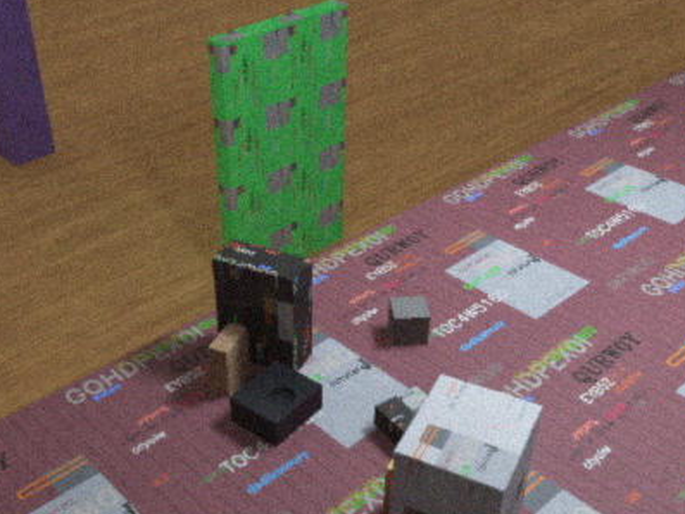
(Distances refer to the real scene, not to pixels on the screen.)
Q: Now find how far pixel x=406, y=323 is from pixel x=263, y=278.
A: 15.5 centimetres.
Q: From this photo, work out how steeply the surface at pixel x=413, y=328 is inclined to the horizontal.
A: 90°.
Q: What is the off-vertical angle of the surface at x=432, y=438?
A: 90°.
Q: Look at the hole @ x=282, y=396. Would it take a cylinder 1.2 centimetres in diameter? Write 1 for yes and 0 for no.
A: 1
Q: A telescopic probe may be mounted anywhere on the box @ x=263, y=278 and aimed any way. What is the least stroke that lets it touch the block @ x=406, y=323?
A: 7.9 centimetres.
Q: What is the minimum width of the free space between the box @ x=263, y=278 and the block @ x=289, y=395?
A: 1.5 centimetres.
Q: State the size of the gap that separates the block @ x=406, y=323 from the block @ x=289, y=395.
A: 11.1 centimetres.
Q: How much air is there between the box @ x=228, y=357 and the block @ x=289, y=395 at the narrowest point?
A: 2.0 centimetres.
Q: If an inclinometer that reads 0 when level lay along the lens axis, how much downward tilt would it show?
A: 33°.
